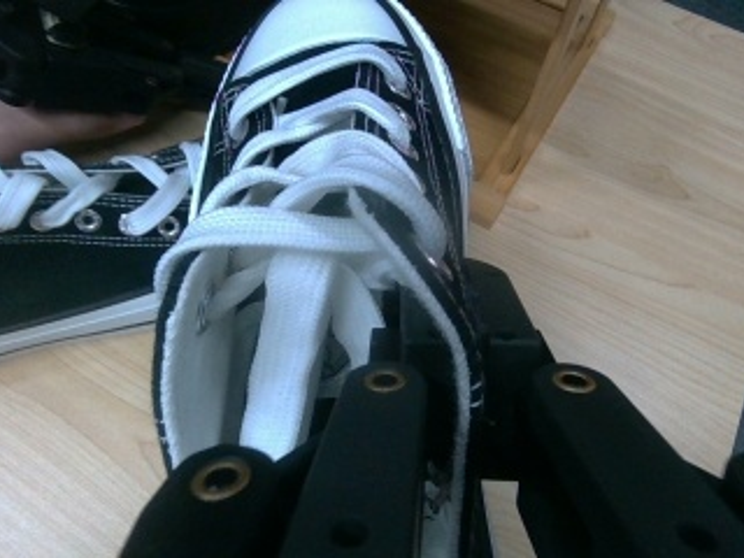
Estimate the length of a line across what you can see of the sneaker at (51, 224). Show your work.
Physical size ≈ 8.5 cm
Edges: (48, 151), (56, 339)
Size in the image = √((56 - 48)² + (339 - 151)²) = 188 px
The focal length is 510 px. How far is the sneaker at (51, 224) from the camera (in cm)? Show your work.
Distance = focal length · physical size / size in the image = 510 · 8.5 / 188 = 23.1 cm
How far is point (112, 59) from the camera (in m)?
0.24
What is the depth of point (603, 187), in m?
0.32
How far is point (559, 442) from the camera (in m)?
0.06
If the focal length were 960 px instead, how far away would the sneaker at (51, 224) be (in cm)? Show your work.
Distance = focal length · physical size / size in the image = 960 · 8.5 / 188 = 43.4 cm
